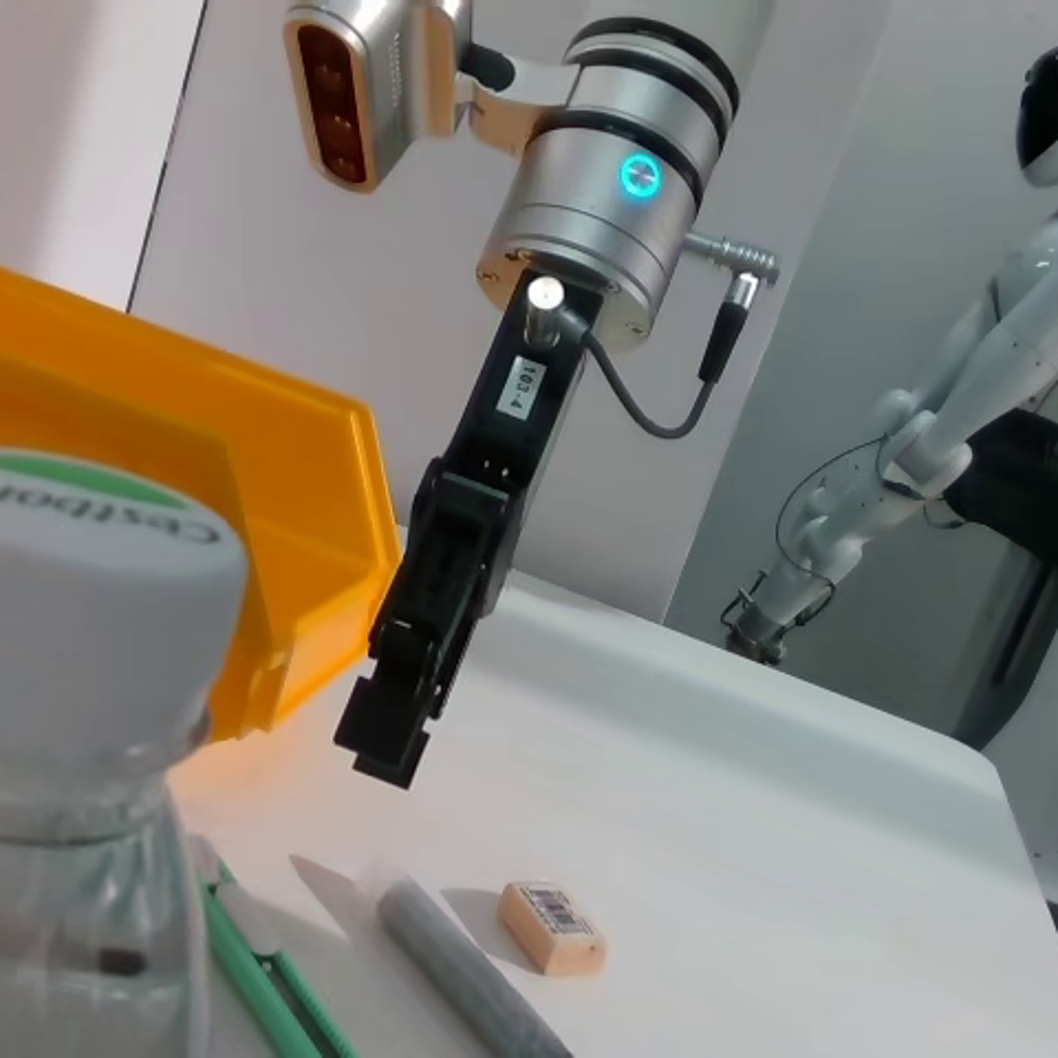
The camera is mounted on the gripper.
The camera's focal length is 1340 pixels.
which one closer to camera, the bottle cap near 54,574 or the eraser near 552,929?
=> bottle cap
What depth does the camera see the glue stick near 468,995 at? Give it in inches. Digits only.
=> 14.8
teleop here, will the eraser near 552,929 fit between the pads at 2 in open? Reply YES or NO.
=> YES
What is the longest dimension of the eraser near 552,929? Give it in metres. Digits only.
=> 0.036
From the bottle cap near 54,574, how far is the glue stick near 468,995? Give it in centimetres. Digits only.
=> 29.6
